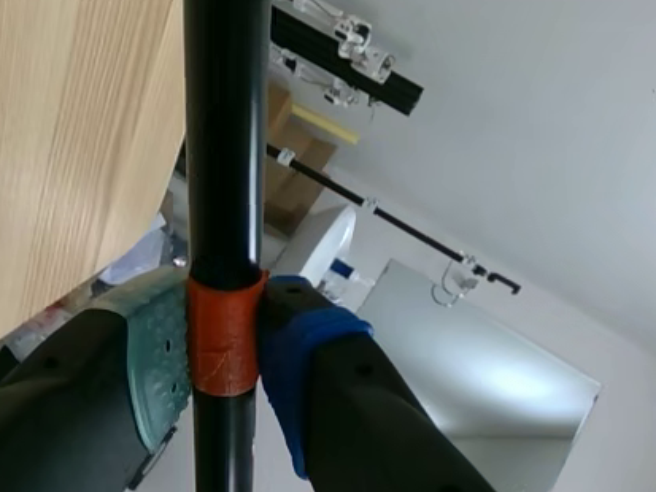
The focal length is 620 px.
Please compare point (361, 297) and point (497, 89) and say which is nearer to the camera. Point (497, 89)
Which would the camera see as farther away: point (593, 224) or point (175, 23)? Point (593, 224)
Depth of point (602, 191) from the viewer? 179 centimeters
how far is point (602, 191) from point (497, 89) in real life 42 centimeters
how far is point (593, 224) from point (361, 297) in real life 87 centimeters
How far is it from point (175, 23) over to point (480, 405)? 220 centimeters
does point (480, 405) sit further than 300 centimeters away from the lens Nope
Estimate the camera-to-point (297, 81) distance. 212 centimeters
